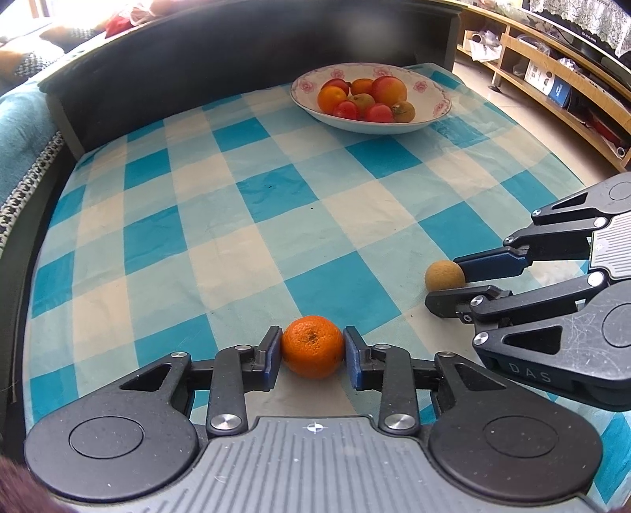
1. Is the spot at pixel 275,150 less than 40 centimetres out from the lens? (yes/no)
Yes.
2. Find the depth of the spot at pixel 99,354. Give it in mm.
Approximately 152 millimetres.
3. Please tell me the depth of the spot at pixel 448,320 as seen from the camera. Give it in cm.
Estimated at 16.8 centimetres.
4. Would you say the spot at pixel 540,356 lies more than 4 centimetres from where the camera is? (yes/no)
Yes.
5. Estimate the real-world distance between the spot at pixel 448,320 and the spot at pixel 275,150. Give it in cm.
Straight line: 21.4 centimetres.
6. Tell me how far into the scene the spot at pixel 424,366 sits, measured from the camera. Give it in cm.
9.6 centimetres from the camera.
